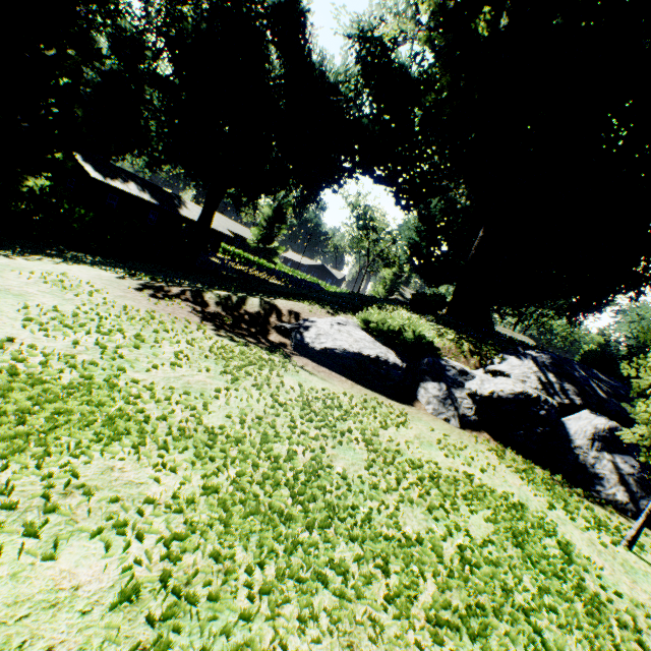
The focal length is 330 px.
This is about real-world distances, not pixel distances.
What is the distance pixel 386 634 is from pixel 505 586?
1.99 m

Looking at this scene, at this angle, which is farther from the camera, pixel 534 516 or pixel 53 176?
pixel 53 176

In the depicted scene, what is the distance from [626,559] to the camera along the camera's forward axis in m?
5.53

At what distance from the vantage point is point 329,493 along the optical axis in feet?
13.2

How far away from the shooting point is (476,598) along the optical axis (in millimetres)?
3258

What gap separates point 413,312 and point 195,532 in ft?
47.4

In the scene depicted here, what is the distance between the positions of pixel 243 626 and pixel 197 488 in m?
1.37

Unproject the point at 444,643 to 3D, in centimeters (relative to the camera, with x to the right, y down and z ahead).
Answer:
(100, 267, 273)

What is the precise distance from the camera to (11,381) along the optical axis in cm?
360

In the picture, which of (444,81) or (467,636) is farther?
(444,81)

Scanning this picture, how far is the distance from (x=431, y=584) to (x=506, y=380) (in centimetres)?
832

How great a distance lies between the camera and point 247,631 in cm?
220

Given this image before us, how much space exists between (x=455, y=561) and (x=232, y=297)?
396 inches

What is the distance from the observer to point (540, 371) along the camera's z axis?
10.5 metres

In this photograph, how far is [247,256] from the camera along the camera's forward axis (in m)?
53.1

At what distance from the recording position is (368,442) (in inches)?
227

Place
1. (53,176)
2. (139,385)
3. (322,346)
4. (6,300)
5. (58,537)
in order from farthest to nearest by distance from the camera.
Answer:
1. (53,176)
2. (322,346)
3. (6,300)
4. (139,385)
5. (58,537)

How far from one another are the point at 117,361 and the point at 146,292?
201 inches

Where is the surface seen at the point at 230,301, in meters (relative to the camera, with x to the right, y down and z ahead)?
(-3.35, -0.84, 11.47)

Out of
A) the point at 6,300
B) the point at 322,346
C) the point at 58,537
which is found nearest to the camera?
the point at 58,537

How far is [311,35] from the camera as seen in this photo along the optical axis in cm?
2970

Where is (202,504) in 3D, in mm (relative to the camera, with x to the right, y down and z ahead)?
(-1172, 1707, 3113)

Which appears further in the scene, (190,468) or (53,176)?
(53,176)
